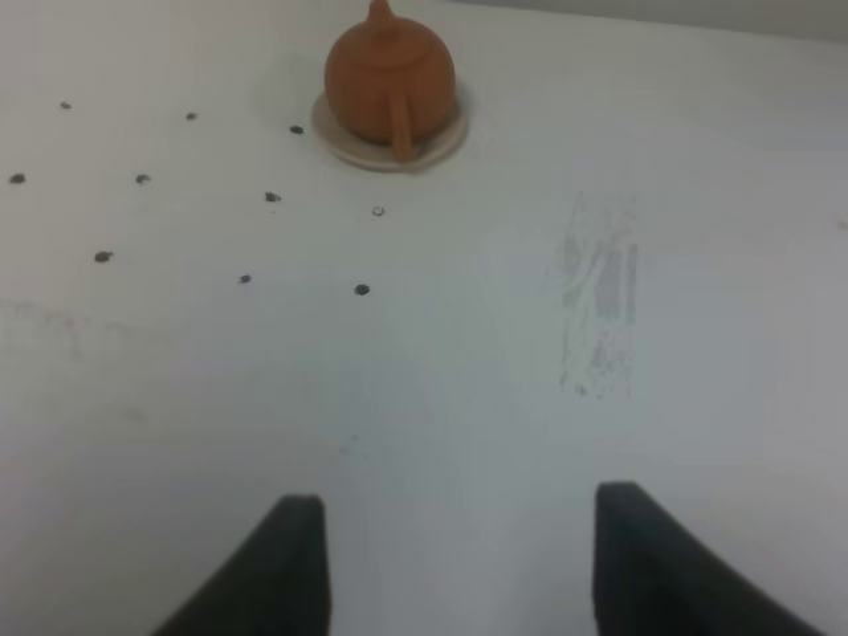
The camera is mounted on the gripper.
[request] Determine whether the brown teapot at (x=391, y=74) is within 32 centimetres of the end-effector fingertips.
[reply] No.
